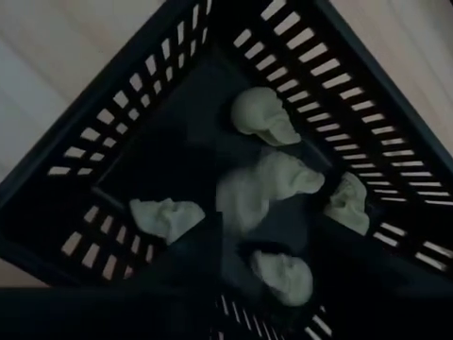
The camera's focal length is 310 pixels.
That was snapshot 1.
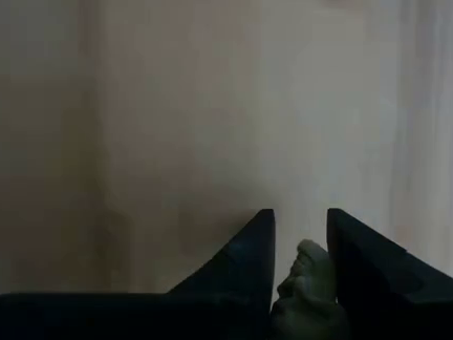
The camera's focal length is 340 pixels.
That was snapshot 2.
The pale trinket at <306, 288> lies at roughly three inches from the camera.
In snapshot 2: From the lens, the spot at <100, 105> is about four inches away.
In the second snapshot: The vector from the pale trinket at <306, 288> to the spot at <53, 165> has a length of three inches.
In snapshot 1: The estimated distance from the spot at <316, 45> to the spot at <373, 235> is four inches.
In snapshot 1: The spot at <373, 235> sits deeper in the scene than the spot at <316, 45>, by two inches.
